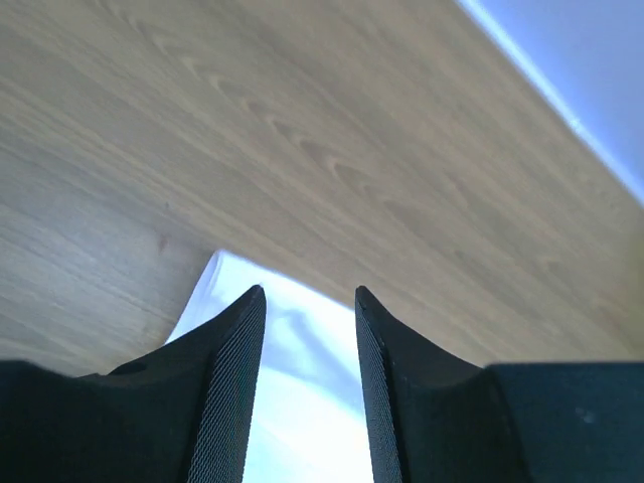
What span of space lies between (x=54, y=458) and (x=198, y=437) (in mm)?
36

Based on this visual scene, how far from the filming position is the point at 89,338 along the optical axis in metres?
0.227

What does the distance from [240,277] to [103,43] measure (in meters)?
0.183

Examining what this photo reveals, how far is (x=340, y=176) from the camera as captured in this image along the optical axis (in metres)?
0.339

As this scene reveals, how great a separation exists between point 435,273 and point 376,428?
296 mm

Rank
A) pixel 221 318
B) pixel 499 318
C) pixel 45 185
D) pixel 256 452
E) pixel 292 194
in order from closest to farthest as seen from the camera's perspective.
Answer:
pixel 221 318, pixel 45 185, pixel 256 452, pixel 292 194, pixel 499 318

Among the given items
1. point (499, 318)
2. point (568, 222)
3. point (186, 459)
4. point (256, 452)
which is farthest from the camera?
point (568, 222)

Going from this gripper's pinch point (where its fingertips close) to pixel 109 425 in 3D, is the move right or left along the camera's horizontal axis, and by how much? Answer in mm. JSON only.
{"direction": "left", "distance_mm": 21}

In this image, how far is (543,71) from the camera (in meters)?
0.543

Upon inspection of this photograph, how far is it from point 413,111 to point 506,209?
0.159m

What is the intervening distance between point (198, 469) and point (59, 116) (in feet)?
0.822

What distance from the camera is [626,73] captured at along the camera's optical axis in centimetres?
50.6

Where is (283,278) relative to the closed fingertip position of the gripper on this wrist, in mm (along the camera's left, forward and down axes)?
(24, 145, 5)

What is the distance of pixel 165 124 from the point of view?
0.273 meters

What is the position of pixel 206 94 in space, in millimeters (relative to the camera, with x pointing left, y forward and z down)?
(88, 293, -114)

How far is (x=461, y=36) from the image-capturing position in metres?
0.470

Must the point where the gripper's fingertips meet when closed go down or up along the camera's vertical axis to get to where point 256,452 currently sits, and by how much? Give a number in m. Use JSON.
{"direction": "down", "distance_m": 0.118}

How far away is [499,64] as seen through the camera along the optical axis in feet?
1.640

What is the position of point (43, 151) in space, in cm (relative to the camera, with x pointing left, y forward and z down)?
(16.8, 23.4, -5.7)

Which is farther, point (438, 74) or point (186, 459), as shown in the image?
point (438, 74)

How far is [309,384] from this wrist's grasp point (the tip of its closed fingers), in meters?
0.161

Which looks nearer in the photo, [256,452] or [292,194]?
[256,452]

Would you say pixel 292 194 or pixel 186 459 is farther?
pixel 292 194

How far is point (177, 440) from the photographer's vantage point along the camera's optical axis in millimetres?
64

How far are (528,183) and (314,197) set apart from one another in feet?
1.000

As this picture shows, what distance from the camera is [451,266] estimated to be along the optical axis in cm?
38.5

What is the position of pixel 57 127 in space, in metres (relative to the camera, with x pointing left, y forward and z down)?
(0.164, 0.240, -0.073)
